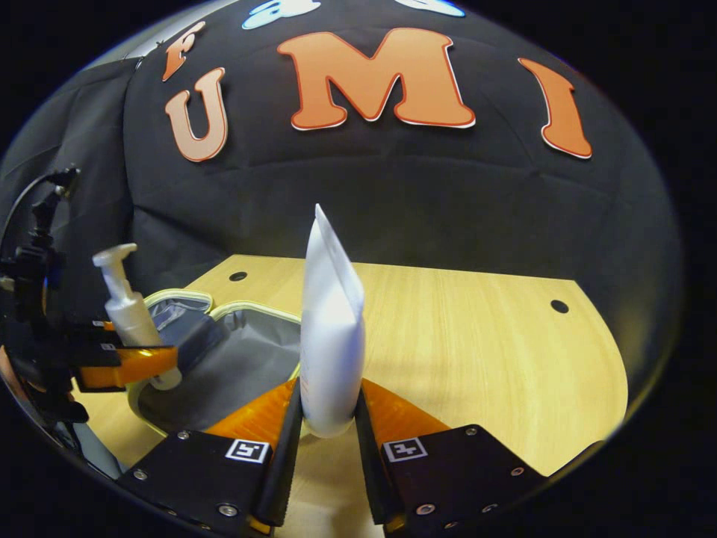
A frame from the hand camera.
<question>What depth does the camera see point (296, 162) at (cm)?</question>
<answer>45.5</answer>
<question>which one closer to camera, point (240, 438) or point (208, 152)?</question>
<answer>point (240, 438)</answer>
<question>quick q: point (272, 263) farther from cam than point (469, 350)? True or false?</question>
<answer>true</answer>
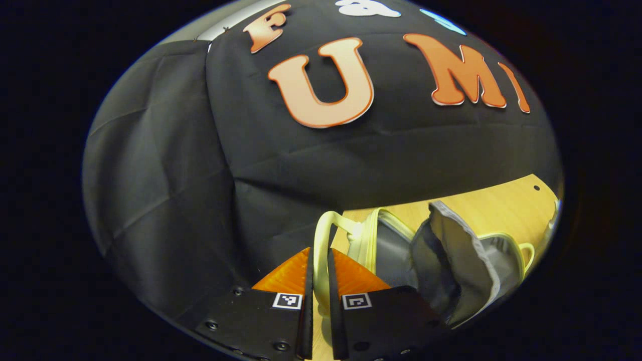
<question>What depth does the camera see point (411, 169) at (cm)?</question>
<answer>51.4</answer>
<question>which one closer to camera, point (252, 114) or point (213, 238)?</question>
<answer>point (213, 238)</answer>
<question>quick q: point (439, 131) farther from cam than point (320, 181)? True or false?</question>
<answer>false</answer>
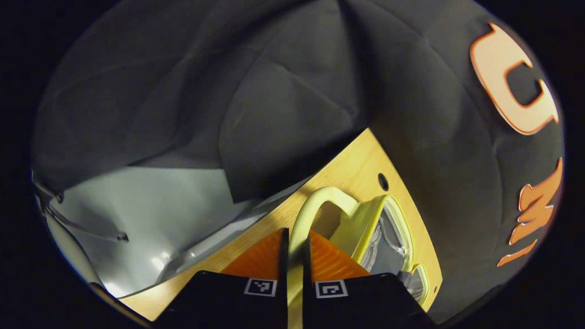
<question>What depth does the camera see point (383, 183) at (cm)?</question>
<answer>44.3</answer>
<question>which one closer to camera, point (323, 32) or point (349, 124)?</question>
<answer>point (323, 32)</answer>
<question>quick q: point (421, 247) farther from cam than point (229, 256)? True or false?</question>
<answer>true</answer>
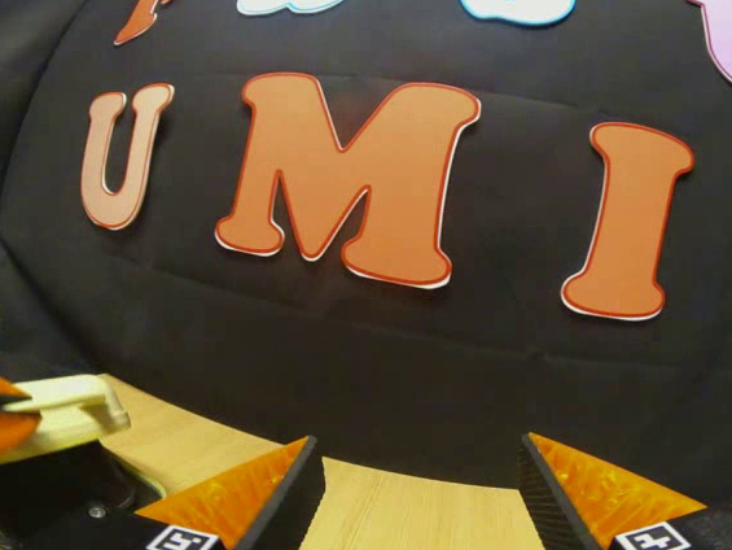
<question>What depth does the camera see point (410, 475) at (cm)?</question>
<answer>61.0</answer>
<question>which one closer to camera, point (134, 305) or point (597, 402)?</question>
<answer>point (597, 402)</answer>
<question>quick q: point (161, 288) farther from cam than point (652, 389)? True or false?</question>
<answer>true</answer>
